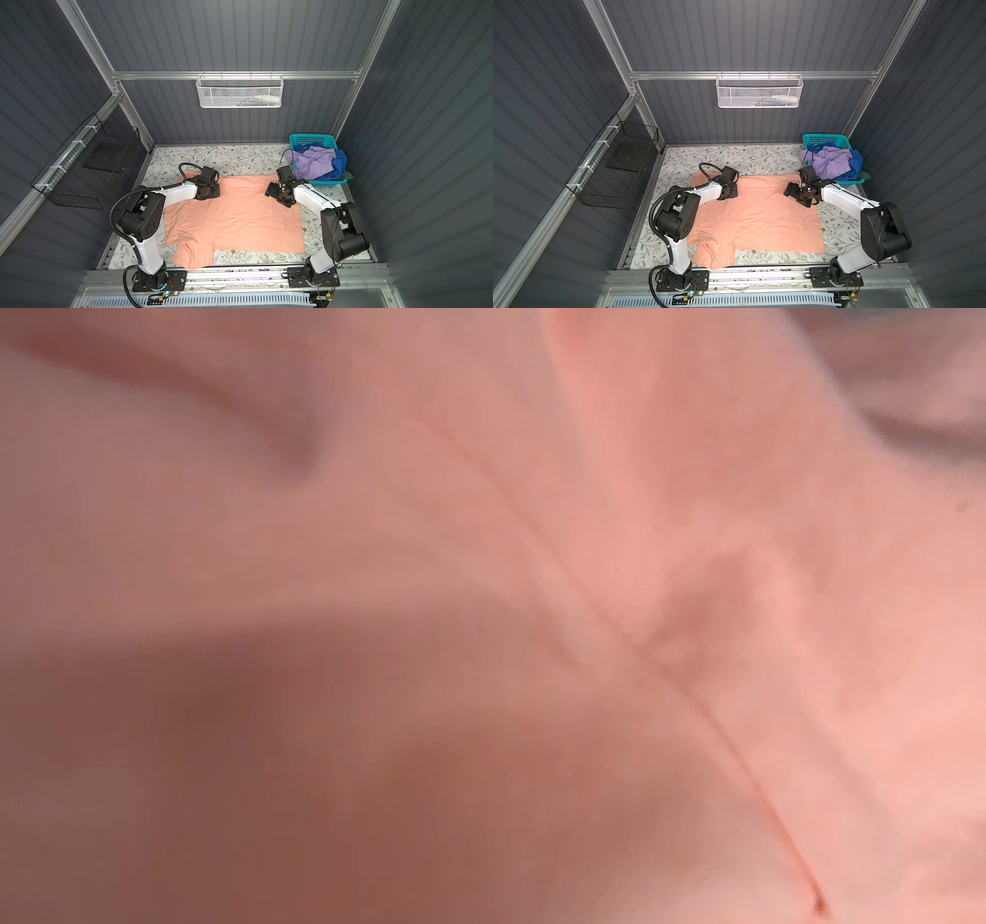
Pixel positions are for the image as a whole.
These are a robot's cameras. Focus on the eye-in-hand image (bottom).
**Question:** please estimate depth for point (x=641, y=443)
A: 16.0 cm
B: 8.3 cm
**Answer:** B

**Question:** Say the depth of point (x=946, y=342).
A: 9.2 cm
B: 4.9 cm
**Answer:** A

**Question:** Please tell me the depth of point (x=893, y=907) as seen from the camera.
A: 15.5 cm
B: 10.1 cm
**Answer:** B

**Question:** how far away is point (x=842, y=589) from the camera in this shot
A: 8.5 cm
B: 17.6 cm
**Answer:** A

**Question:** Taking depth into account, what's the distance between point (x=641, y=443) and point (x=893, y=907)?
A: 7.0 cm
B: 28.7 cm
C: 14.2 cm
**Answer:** A

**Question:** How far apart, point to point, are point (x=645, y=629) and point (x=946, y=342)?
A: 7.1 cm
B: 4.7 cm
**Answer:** B

